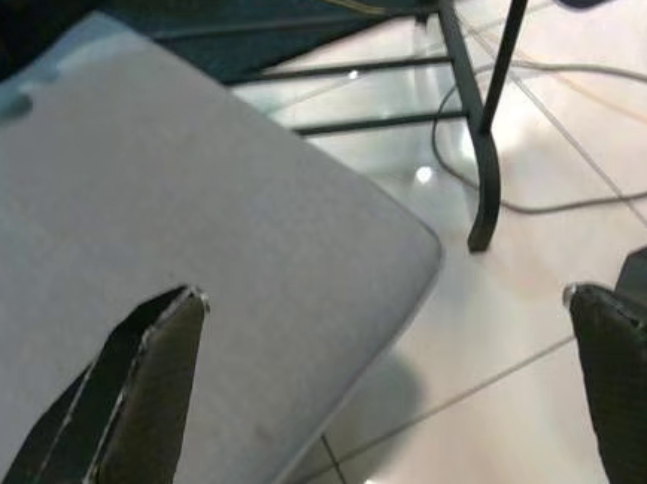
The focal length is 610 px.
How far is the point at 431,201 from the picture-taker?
912mm

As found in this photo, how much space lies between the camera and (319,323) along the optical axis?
427mm

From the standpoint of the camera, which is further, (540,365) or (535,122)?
(535,122)

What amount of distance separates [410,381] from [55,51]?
0.549m

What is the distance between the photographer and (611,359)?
9.5 cm

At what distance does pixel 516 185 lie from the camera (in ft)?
3.027

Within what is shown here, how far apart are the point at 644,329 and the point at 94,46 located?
0.585m

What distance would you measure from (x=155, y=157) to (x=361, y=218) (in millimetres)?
175

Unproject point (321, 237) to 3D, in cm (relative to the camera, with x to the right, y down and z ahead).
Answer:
(-0.1, -0.3, 46.4)

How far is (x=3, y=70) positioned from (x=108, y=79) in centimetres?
8.2

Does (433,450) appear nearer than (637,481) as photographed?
No

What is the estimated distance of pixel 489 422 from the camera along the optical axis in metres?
0.749

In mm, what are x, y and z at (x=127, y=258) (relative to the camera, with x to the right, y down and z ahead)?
(-144, 12, 453)

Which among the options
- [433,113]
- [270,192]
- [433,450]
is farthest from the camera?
[433,113]

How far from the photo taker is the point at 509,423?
747 millimetres

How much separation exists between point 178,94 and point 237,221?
0.147 metres

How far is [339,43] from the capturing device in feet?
3.539

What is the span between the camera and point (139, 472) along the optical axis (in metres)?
0.080

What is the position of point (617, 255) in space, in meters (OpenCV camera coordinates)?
(0.427, 0.020, 0.858)

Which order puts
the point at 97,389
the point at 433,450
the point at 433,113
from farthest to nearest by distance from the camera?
the point at 433,113
the point at 433,450
the point at 97,389

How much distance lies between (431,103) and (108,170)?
64.9 cm

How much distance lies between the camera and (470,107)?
32.89 inches

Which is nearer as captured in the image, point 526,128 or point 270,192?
point 270,192
